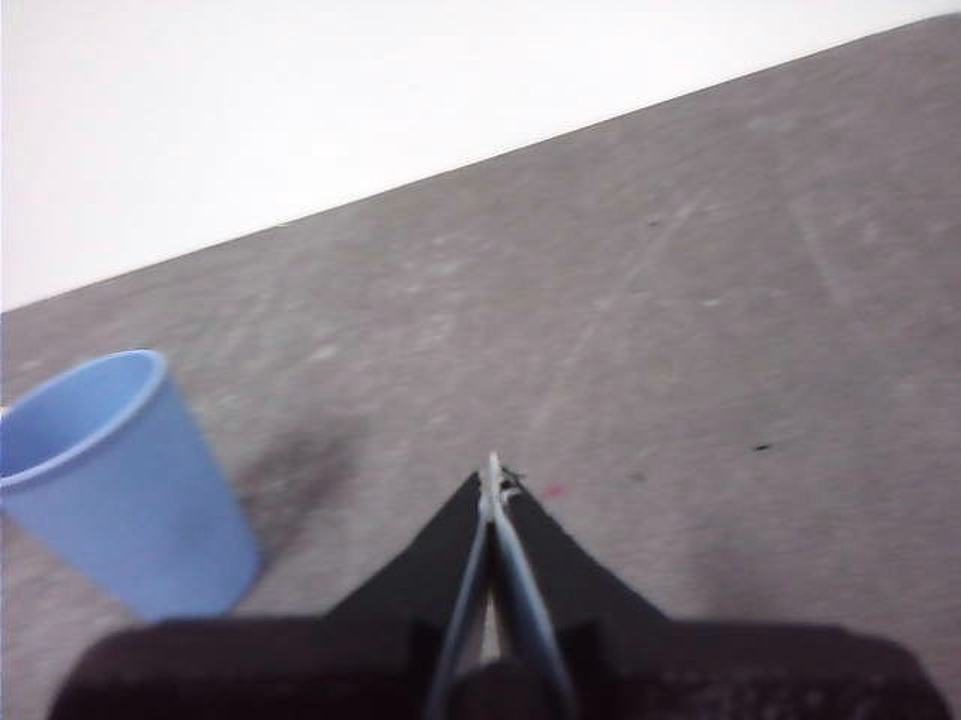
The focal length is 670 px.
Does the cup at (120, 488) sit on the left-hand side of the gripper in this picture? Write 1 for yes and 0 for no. 1
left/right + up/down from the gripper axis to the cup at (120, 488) left by 0.137 m, down by 0.063 m
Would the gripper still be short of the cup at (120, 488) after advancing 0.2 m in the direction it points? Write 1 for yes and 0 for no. 0
